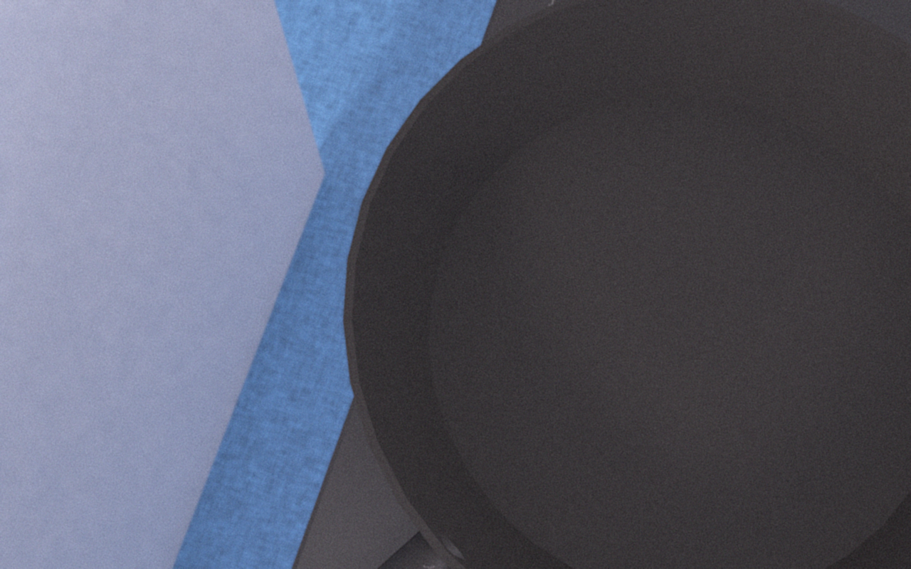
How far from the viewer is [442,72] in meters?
1.335

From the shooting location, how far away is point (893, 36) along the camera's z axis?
439 millimetres

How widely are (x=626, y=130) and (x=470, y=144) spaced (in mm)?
63

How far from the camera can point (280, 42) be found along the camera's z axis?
39.65 inches

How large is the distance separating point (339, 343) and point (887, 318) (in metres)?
0.845

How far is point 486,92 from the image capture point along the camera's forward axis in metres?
0.449

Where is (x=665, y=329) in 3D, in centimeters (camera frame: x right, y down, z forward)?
(7.6, 1.6, 45.2)

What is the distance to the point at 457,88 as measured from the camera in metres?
0.439

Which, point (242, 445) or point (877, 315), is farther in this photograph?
point (242, 445)

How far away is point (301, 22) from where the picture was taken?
1.352 m

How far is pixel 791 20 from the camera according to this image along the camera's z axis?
1.473 feet

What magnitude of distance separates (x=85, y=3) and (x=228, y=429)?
2.124ft

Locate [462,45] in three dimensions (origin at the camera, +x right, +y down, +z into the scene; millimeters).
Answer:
(7, -255, 1343)

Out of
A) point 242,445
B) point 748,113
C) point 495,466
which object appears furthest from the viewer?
point 242,445

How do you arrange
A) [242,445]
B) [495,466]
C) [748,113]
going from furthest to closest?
1. [242,445]
2. [748,113]
3. [495,466]

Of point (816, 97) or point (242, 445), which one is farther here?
point (242, 445)

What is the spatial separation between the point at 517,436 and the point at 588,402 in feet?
0.092

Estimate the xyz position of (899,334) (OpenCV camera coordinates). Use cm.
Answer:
(15.9, 1.8, 45.1)

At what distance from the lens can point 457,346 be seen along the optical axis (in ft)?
1.481

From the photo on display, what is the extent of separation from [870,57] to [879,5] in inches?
2.30

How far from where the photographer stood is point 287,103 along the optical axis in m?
1.081

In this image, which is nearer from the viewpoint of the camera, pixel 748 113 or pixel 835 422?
pixel 835 422

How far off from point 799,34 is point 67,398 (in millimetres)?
531
